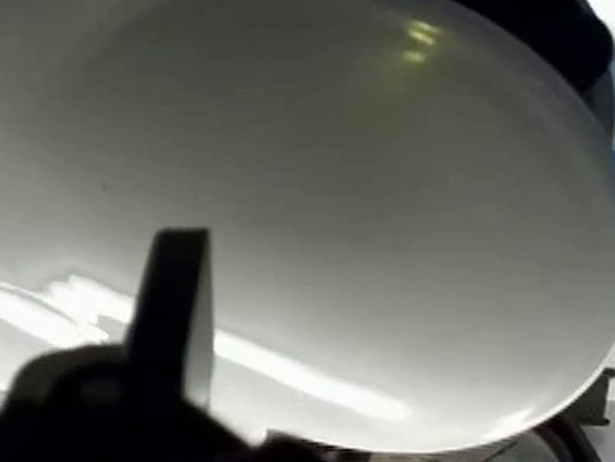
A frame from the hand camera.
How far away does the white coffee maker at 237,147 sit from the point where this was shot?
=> 29.9 cm
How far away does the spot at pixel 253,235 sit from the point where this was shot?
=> 31.4 cm
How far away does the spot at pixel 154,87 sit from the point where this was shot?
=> 29.5 cm
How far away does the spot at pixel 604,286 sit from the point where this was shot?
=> 31.1 cm
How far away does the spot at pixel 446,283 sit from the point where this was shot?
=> 31.4 cm
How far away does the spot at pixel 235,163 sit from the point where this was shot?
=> 30.2 cm
